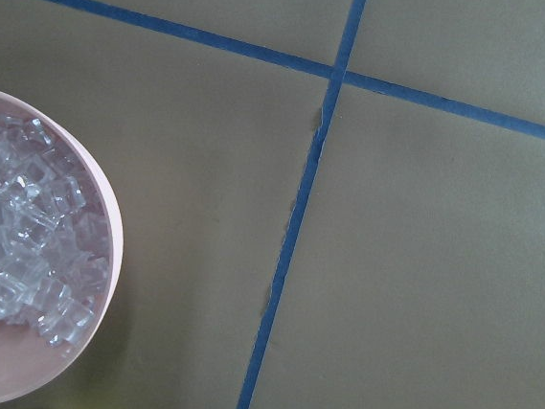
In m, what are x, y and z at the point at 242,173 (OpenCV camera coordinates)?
(-0.024, -0.025, 0.361)

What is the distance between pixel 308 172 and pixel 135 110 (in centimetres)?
14.9

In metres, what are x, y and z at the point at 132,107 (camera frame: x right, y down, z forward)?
(-0.113, -0.078, 0.356)

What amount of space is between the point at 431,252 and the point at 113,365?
11.14 inches

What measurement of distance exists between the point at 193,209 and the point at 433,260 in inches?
7.95

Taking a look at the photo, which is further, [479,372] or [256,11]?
[479,372]

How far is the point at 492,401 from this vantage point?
1.243ft

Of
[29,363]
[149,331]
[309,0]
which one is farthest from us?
[149,331]

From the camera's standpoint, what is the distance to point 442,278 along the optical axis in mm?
369

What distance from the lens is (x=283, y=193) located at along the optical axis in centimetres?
36.3

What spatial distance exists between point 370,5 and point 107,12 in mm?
209

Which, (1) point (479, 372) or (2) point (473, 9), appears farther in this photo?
(1) point (479, 372)

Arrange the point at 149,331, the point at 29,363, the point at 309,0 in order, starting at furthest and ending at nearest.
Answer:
1. the point at 149,331
2. the point at 309,0
3. the point at 29,363

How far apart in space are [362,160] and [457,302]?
0.143 m

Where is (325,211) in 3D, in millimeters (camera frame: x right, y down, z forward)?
(43, 5, 364)

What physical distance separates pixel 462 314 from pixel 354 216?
122mm

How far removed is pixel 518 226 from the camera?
366 millimetres

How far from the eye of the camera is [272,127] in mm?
358

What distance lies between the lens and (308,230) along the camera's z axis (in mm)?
365

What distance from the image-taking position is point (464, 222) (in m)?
0.365

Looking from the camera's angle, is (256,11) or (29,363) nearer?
(29,363)

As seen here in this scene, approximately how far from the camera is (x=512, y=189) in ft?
1.191

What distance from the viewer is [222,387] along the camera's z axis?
0.377 m
